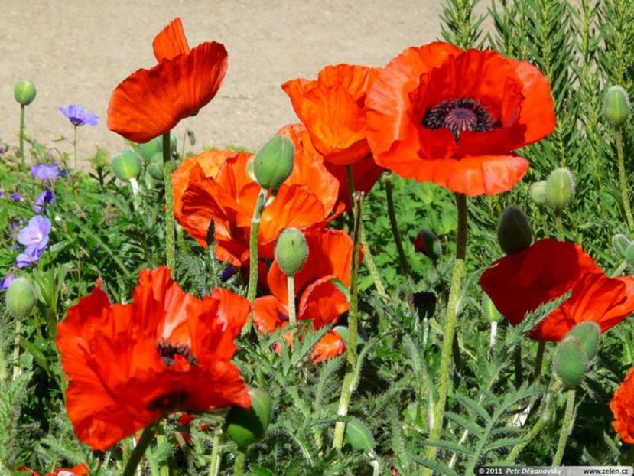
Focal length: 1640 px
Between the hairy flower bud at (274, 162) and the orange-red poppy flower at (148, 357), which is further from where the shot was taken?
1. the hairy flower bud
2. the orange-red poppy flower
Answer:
1
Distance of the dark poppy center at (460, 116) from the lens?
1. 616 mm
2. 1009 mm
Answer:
2
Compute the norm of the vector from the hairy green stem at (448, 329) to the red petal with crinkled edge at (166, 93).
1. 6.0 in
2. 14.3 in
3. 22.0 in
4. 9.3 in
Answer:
4
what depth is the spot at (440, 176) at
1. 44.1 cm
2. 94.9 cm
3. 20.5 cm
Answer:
2
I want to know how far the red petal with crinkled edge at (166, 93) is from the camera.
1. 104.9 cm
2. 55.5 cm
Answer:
1
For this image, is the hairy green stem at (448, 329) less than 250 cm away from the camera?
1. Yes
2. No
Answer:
1
